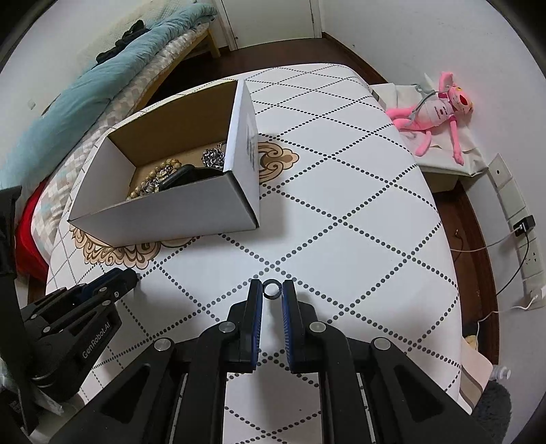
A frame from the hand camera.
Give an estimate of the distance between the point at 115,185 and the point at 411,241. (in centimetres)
31.1 centimetres
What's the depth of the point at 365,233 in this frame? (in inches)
6.0 inches
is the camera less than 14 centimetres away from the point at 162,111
no
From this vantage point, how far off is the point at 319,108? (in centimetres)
21.9 centimetres
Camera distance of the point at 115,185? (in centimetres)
19.8 centimetres
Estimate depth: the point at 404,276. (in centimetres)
13.2 centimetres
